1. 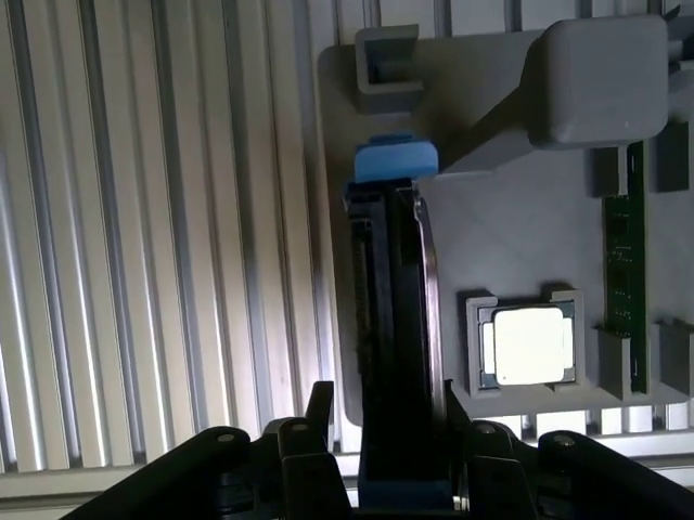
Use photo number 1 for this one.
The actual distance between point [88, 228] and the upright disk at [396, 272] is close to 0.224m.
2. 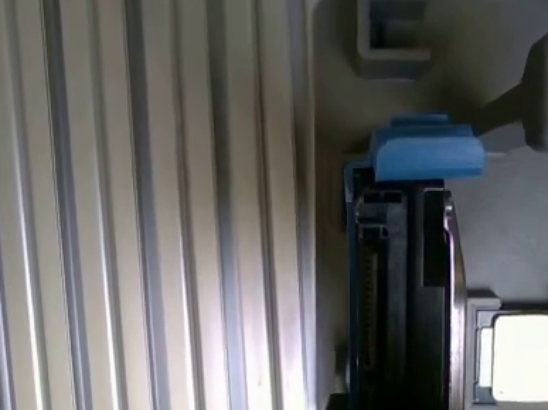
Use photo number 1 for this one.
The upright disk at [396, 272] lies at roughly 0.102m from the camera.
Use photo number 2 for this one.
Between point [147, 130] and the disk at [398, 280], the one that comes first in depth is the disk at [398, 280].
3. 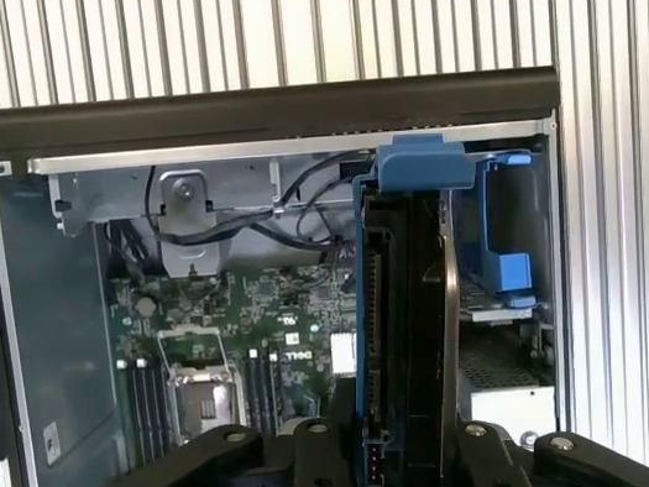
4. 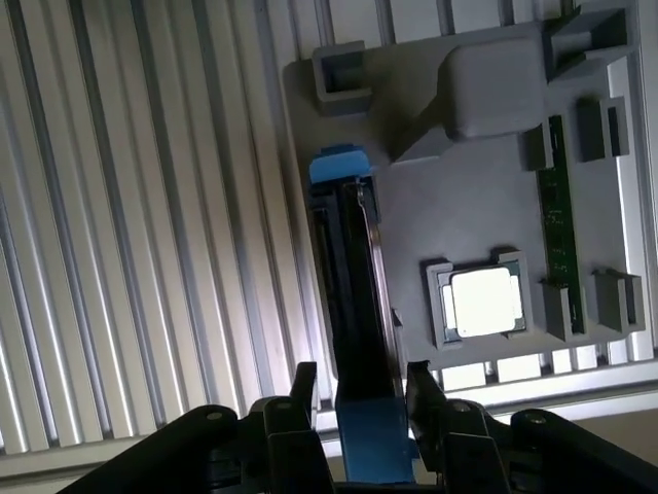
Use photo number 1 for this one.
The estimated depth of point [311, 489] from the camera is 0.083m.
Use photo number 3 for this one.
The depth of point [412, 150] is 0.107m.
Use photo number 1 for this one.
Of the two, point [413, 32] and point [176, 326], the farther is point [176, 326].
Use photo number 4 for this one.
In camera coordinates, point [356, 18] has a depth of 0.269m.
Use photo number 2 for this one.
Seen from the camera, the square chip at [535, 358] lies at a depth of 0.262m.
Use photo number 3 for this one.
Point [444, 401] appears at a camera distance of 0.111m.
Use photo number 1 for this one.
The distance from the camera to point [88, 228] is 0.252m.
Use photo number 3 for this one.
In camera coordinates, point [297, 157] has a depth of 0.382m.
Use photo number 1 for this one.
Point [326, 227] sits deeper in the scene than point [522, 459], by 0.149m.
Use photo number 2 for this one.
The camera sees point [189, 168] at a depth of 0.295m.
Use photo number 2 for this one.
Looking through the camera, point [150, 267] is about 0.298m away.
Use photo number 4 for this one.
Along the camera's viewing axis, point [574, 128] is 0.275m out.
